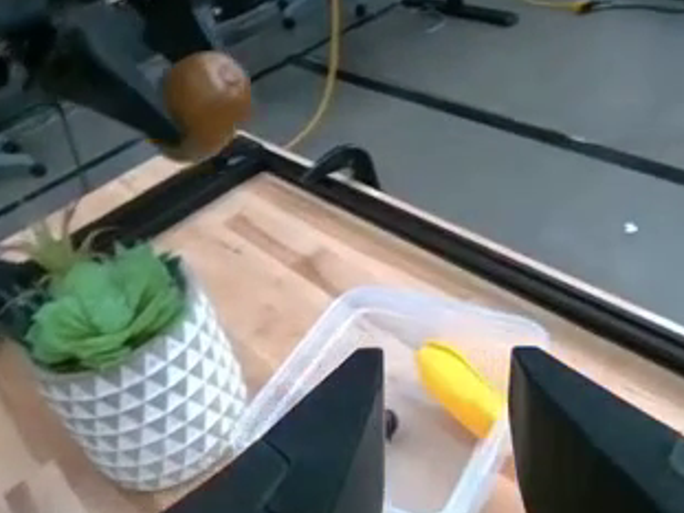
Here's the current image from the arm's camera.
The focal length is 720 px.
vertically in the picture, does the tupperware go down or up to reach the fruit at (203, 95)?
Up
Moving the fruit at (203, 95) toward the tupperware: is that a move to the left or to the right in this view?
Right
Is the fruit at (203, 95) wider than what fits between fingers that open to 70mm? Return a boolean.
False
